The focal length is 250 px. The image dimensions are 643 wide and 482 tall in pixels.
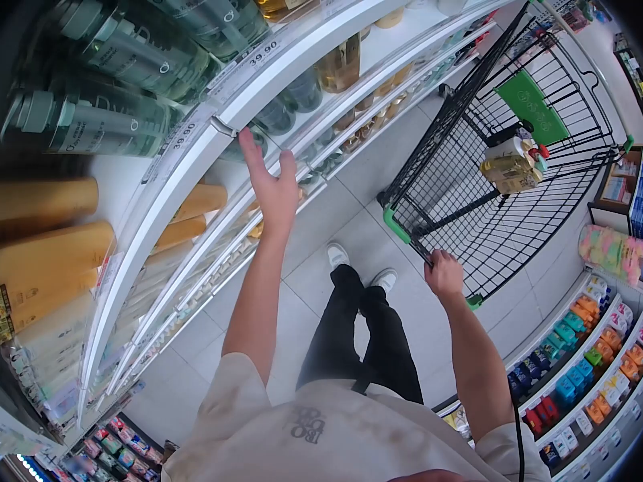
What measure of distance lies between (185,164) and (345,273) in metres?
1.101

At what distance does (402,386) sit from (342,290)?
64.2 cm

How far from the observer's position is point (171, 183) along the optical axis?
230 millimetres

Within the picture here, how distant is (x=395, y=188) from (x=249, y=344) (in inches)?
24.80

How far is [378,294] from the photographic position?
3.993ft

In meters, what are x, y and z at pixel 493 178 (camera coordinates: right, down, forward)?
(0.645, -0.237, 0.735)

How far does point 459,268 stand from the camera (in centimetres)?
50.6

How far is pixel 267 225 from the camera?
1.155ft

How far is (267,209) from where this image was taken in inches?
13.49

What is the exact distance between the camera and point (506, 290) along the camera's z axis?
1.293 m

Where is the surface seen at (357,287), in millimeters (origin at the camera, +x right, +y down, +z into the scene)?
(178, 231, 1197)

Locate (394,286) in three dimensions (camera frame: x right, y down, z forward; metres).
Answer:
(0.397, 0.245, 1.287)

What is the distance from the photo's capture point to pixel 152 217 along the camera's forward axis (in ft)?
0.794

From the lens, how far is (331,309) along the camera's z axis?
97.3cm

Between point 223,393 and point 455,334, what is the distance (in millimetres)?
391

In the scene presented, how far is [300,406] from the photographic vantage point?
0.240m

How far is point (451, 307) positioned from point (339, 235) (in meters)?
0.898

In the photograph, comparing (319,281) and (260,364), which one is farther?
(319,281)

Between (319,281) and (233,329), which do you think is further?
(319,281)

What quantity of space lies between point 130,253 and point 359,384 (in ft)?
1.755
